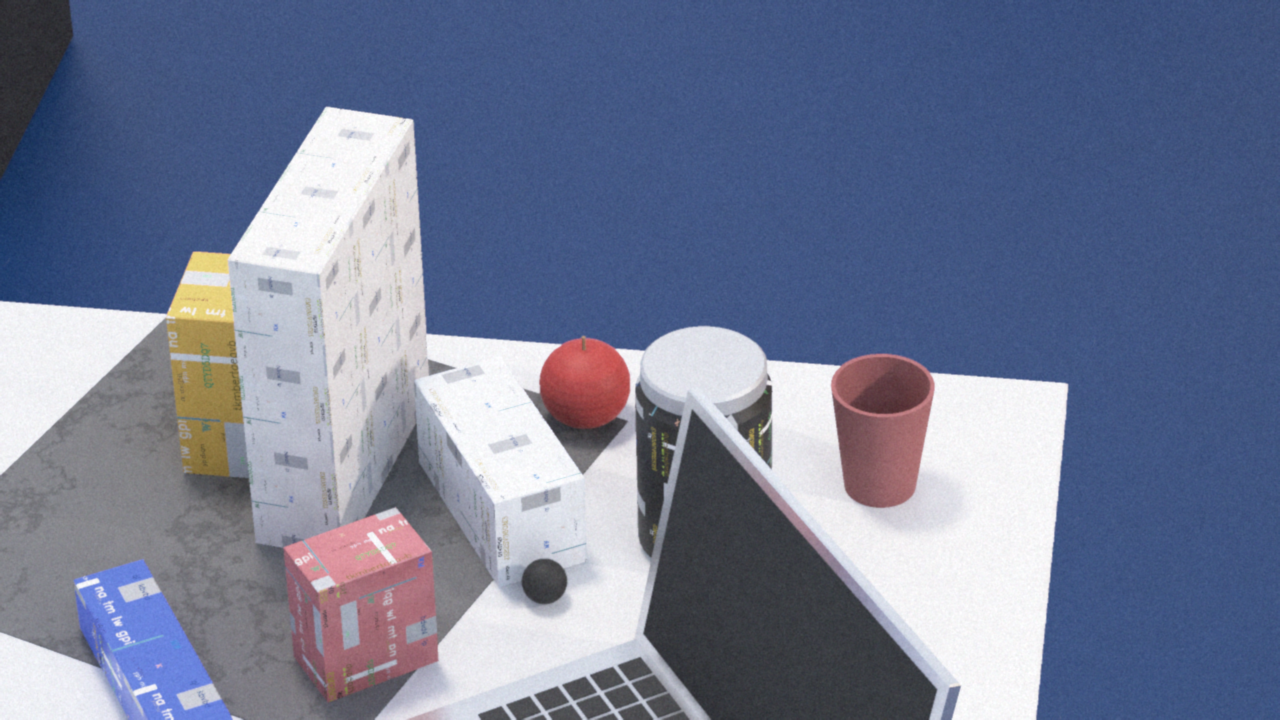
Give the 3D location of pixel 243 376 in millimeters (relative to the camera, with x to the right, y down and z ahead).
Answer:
(-248, 10, 2362)

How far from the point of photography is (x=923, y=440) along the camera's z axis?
244.6 centimetres

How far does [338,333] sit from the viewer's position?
7.711ft

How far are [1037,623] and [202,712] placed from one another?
52.5cm

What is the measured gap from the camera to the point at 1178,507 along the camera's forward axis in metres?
3.409

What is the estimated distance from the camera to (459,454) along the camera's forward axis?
2410 millimetres

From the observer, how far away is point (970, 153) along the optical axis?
387.3 centimetres

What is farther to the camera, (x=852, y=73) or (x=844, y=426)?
(x=852, y=73)

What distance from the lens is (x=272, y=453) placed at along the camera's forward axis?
2.394 m

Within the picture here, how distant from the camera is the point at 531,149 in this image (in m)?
3.892

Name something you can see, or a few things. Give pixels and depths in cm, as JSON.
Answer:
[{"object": "cup", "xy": [881, 426], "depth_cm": 241.4}]

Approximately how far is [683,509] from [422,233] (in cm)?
153.3

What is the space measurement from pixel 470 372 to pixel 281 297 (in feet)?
0.644

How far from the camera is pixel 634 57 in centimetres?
403.0

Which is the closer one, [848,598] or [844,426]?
[848,598]

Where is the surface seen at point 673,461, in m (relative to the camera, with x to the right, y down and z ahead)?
(0.020, 0.061, 2.281)

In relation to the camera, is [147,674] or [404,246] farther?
[404,246]

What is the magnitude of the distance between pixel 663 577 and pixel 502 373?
9.07 inches
